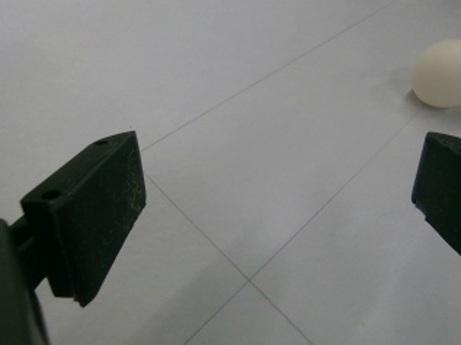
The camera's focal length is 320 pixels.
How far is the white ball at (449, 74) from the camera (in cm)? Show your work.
Actual size ~ 3.8 cm
Edge pixels: (449, 41), (449, 106)
Size in the image = 106 - 41 = 65 px
Distance from the camera = focal length * actual size / size in the image = 320 * 3.8 / 65 = 18.7 cm
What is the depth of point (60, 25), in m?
0.25
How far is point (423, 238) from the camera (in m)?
0.14
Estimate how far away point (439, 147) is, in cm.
8.5
